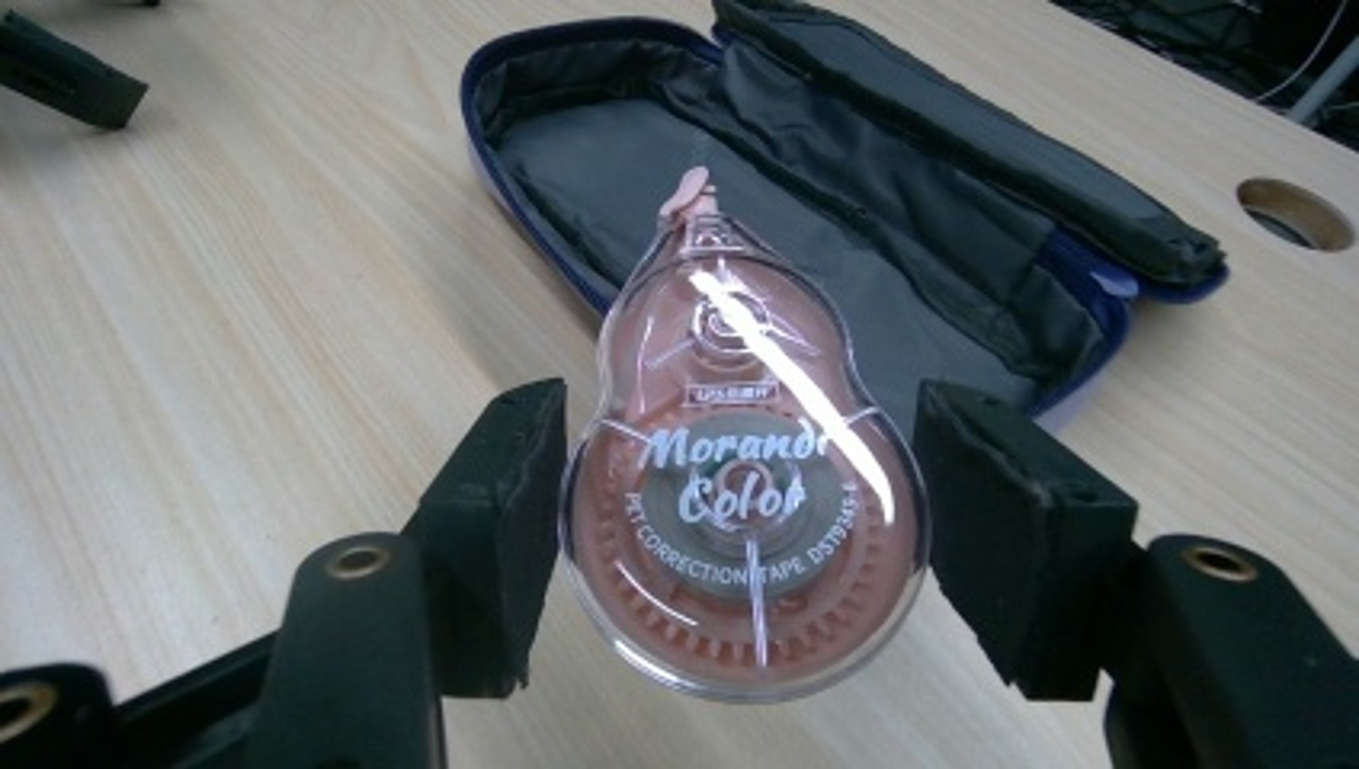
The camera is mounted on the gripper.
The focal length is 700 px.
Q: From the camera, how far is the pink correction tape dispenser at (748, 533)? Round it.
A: 0.08 m
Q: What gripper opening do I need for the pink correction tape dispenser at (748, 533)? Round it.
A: 0.04 m
